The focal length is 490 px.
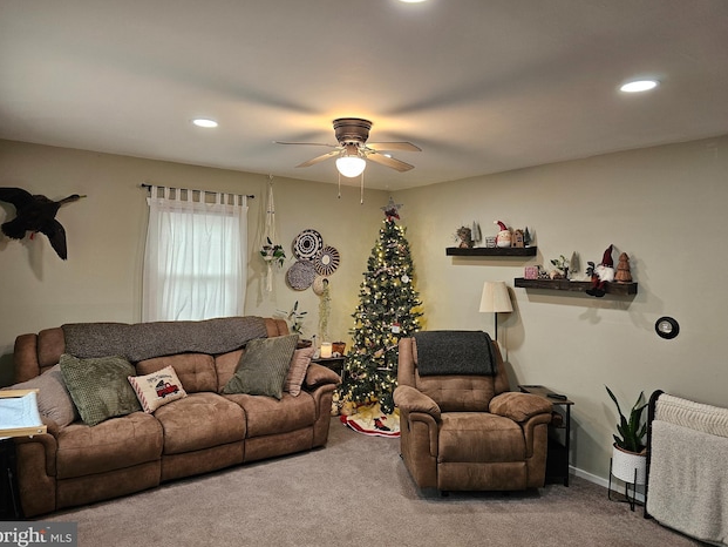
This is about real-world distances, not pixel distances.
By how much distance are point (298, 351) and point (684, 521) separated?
3.12 meters

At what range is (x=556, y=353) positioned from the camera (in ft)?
14.2

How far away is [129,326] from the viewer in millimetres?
4214

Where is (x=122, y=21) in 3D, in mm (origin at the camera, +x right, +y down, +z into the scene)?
(-926, -964, 1870)

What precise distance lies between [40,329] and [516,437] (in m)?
3.92

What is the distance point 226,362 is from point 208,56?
3.05 m

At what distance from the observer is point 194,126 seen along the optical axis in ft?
11.0

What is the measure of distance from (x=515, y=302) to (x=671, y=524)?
2.07m

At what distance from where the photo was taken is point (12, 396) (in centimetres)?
297

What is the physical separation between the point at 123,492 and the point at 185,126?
8.41ft

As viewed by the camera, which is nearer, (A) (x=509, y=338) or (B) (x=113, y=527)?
(B) (x=113, y=527)

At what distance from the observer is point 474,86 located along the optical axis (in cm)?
247

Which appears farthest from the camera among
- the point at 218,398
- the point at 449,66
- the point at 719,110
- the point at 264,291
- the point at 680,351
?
the point at 264,291

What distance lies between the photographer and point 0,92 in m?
2.73

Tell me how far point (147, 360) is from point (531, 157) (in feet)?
12.1

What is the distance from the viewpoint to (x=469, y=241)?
16.8ft

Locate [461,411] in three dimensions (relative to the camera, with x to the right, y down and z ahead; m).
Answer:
(0.82, 1.16, 4.14)

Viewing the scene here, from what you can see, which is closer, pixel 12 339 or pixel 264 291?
pixel 12 339

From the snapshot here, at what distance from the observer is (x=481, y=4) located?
1.68m

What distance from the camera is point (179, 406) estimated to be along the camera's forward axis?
385 centimetres

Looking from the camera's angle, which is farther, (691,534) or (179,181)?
(179,181)

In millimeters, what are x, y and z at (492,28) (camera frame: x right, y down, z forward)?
(490, -928, 1862)

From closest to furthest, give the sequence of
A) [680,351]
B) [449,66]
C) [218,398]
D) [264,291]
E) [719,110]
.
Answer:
[449,66] < [719,110] < [680,351] < [218,398] < [264,291]
